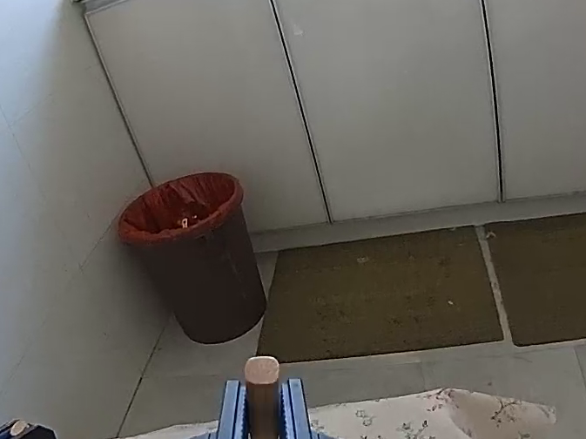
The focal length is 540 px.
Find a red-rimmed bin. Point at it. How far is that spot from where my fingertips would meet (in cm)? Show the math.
Where the fingertips would meet: at (268, 416), depth ~ 12.9 cm
Red-rimmed bin: at (188, 232), depth ~ 97.7 cm
Forward = object depth - fingertip depth = 97.7 - 12.9 = 84.8 cm
Right of the fingertips ~ -14.0 cm
Down from the fingertips ~ -10.1 cm
Total distance = sqrt(forward**2 + right**2 + down**2) = sqrt(84.8**2 + (-14.0)**2 + (-10.1)**2) = 86.5 cm
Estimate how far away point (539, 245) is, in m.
1.11
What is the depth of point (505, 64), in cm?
94.2
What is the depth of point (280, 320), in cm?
116.3
